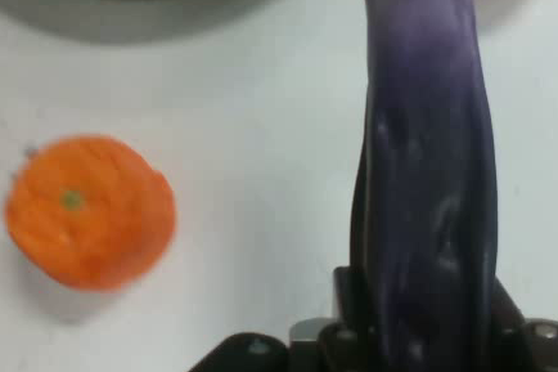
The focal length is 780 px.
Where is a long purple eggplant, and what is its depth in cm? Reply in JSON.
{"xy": [423, 231], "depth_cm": 14.9}
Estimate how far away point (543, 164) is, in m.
0.32
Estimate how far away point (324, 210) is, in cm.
32.7
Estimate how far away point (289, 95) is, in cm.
33.4
